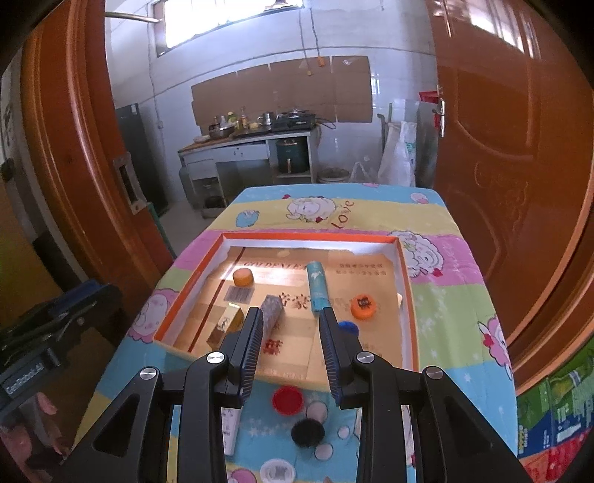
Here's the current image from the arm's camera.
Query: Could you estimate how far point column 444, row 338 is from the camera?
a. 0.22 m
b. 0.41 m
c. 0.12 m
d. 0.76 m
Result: a
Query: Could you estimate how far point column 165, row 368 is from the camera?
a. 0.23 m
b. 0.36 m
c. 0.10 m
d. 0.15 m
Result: a
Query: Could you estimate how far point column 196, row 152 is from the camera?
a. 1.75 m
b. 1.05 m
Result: a
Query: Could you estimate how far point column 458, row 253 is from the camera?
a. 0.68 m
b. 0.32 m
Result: b
